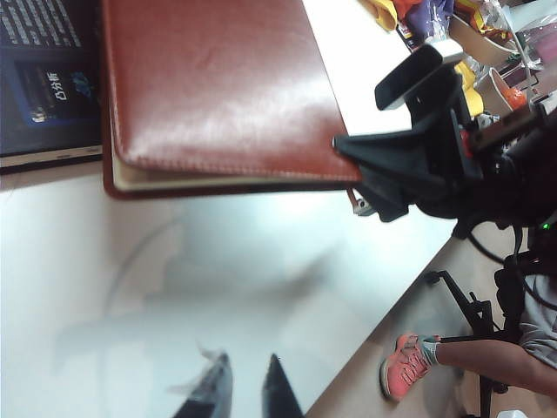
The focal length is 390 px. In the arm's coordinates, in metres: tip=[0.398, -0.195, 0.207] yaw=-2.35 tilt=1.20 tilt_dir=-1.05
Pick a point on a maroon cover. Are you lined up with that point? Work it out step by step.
Maroon cover: pixel (218, 87)
Where the gripper would land if lowered vertically: below the image
Offset right in the image ~ -0.002 m
Offset up in the image ~ 0.158 m
Image right, in the arm's axes = (cos(yaw), sin(yaw)) = (cos(-2.35), sin(-2.35)) = (-0.703, -0.711)
Image up, in the arm's axes = (-sin(yaw), cos(yaw)) = (0.711, -0.703)
Move = offset right * image right + offset up * image up = -0.002 * (-0.703, -0.711) + 0.158 * (0.711, -0.703) = (0.114, -0.110) m
Goal = tip + move = (0.398, -0.195) + (0.114, -0.110) = (0.512, -0.305) m
Distance to move = sqrt(0.114**2 + (-0.110)**2) = 0.158 m
Lined up (within 0.02 m)? 0.158 >= 0.02, so no
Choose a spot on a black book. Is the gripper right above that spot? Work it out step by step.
Black book: pixel (48, 78)
Where the gripper would land if lowered vertically: below the image
Offset right in the image ~ -0.084 m
Offset up in the image ~ 0.185 m
Image right, in the arm's axes = (cos(yaw), sin(yaw)) = (cos(-2.35), sin(-2.35)) = (-0.703, -0.711)
Image up, in the arm's axes = (-sin(yaw), cos(yaw)) = (0.711, -0.703)
Move = offset right * image right + offset up * image up = -0.084 * (-0.703, -0.711) + 0.185 * (0.711, -0.703) = (0.191, -0.070) m
Goal = tip + move = (0.398, -0.195) + (0.191, -0.070) = (0.589, -0.265) m
Distance to move = sqrt(0.191**2 + (-0.070)**2) = 0.203 m
Lined up (within 0.02 m)? 0.203 >= 0.02, so no
